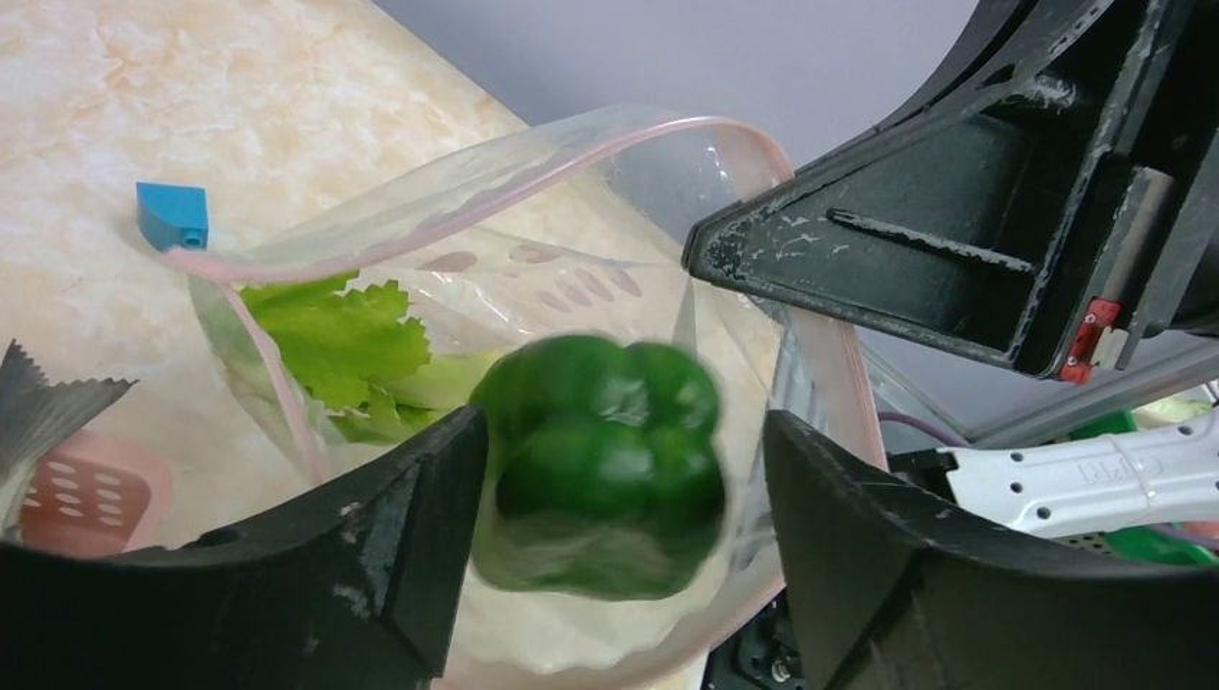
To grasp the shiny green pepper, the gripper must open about 51 millimetres.
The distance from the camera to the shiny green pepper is 125 millimetres.
